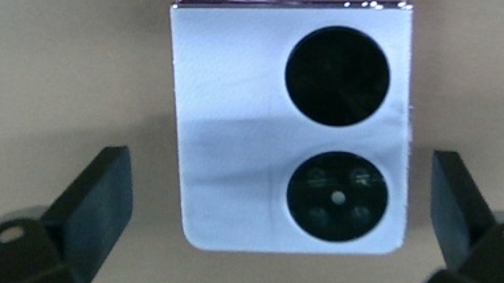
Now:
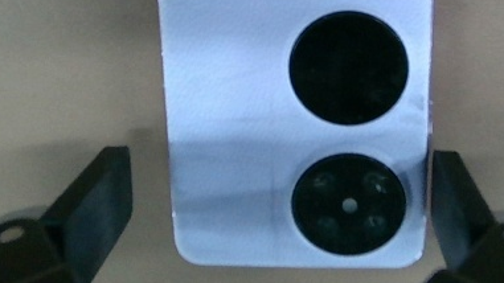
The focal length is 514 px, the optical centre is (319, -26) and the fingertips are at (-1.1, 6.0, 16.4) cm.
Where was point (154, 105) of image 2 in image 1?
[161, 104]
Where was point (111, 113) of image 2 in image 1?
[121, 109]
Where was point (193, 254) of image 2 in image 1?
[199, 240]
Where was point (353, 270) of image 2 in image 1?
[342, 255]
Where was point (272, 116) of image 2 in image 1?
[270, 118]
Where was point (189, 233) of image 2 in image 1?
[196, 221]
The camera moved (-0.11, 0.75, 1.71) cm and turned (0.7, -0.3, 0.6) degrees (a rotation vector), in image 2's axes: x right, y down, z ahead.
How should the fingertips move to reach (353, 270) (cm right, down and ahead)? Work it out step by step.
In image 1: (342, 255)
Lens distortion: small
Corrected for the turn = (342, 255) rotated by (-0.7, 0.3, -0.6) degrees = (348, 263)
Parallax in y = 263 - 270 = -7 px, too small to triangulate
Depth by eye ≈ 16.7 cm
Right of the camera = (x - centre x) · depth / focal length = (353 - 319) · 16.7 / 514 = 1.1 cm
Down from the camera = (y - centre y) · depth / focal length = (270 - (-26)) · 16.7 / 514 = 9.6 cm
From the fingertips = (right, down, depth) - fingertips = (1.1, 9.6, 16.7) - (-1.1, 6.0, 16.4) = (2.2, 3.6, 0.3) cm
Would closing now pinch that exact spot? no
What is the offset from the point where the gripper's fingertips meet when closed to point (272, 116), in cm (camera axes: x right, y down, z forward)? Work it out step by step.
In image 1: (270, 118)
Lens distortion: small
Corrected for the turn = (270, 118) rotated by (-0.7, 0.3, -0.6) degrees = (274, 125)
Parallax in y = 125 - 116 = 9 px, too small to triangulate
Depth by eye ≈ 13.8 cm
Right of the camera = (x - centre x) · depth / focal length = (272 - 319) · 13.8 / 514 = -1.3 cm
Down from the camera = (y - centre y) · depth / focal length = (116 - (-26)) · 13.8 / 514 = 3.8 cm
From the fingertips = (right, down, depth) - fingertips = (-1.3, 3.8, 13.8) - (-1.1, 6.0, 16.4) = (-0.2, -2.2, -2.6) cm
Would closing now pinch that exact spot? no
